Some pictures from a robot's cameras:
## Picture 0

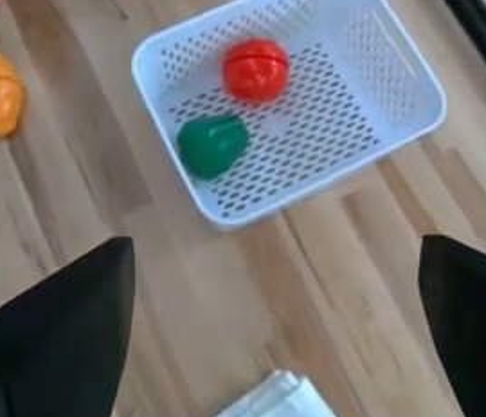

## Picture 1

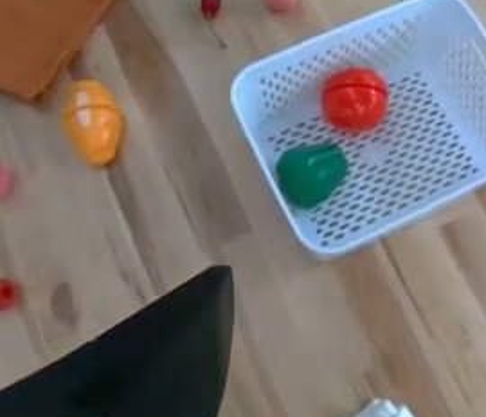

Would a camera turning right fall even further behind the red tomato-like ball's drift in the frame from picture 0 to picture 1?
no
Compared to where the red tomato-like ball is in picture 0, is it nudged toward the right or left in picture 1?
right
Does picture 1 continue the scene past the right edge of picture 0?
no
